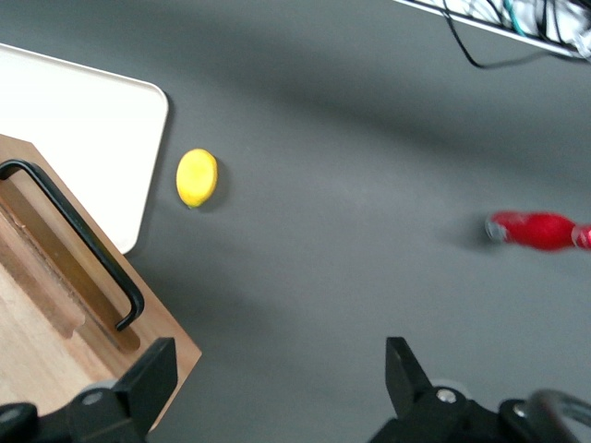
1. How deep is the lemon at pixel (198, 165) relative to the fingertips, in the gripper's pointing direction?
37.7 centimeters
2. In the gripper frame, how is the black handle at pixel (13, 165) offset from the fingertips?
left 22.4 centimeters; up 8.1 centimeters; forward 14.3 centimeters
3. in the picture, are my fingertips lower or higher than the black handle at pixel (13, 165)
lower
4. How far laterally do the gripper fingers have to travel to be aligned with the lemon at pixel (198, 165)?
left 14.1 centimeters
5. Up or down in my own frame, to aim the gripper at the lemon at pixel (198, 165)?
up
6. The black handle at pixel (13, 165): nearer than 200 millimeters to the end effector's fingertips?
nope
